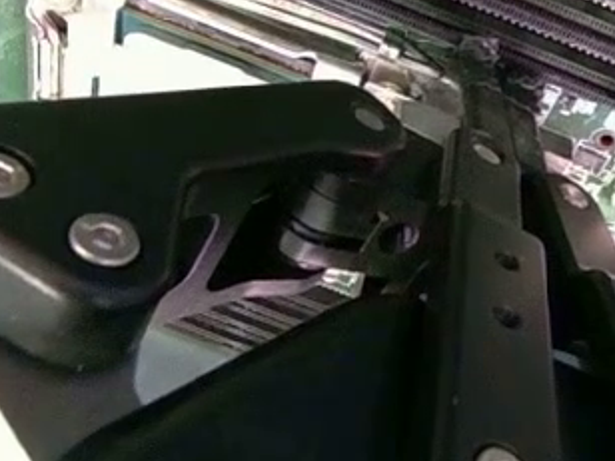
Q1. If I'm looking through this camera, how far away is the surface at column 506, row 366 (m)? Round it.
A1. 0.07m

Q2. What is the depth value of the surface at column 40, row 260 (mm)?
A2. 72mm

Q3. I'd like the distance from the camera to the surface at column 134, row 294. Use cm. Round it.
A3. 7cm

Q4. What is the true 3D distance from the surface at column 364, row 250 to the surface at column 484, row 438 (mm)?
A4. 51mm

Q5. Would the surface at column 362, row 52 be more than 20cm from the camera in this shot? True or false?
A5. false

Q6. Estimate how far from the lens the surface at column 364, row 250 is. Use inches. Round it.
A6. 5in

